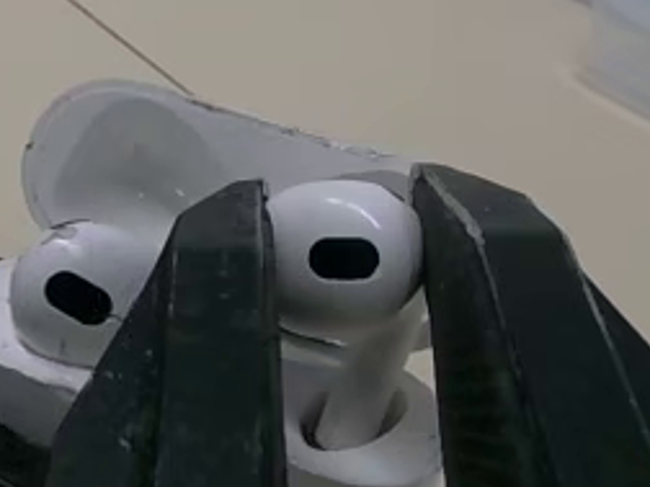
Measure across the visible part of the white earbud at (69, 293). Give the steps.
Actual size ≈ 1.6 cm
Edges: (39, 354), (104, 224)
Size in pixels = √((104 − 39)² + (354 − 224)²) = 145 px
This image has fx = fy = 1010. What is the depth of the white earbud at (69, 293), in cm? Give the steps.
Distance from the camera = focal length × actual size ÷ size in pixels = 1010 × 1.6 ÷ 145 = 11.1 cm
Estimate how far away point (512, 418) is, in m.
0.065
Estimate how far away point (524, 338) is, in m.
0.069
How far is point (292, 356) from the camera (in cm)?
9.5
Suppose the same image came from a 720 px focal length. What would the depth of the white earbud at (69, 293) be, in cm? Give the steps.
Distance from the camera = focal length × actual size ÷ size in pixels = 720 × 1.6 ÷ 145 = 7.9 cm
